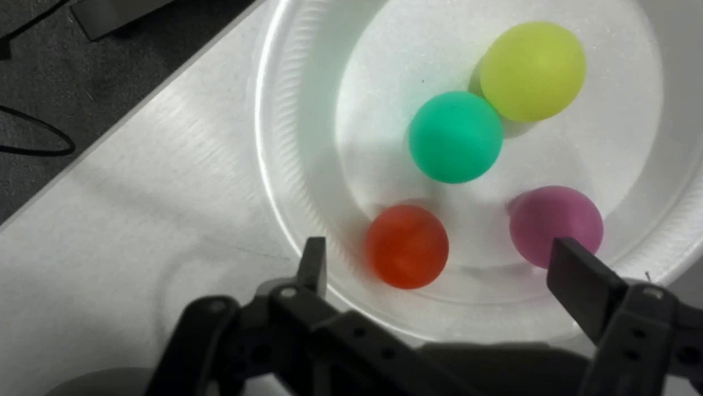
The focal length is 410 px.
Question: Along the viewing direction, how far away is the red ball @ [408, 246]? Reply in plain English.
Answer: The camera is separated from the red ball @ [408, 246] by 188 mm.

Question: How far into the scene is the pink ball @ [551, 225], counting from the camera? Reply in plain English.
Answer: The pink ball @ [551, 225] has a depth from the camera of 180 mm.

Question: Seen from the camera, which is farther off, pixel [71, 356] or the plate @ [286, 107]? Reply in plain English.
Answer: In this photo, of pixel [71, 356] and the plate @ [286, 107], the more distant one is pixel [71, 356].

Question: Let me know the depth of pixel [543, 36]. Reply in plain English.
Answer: The depth at pixel [543, 36] is 159 mm.

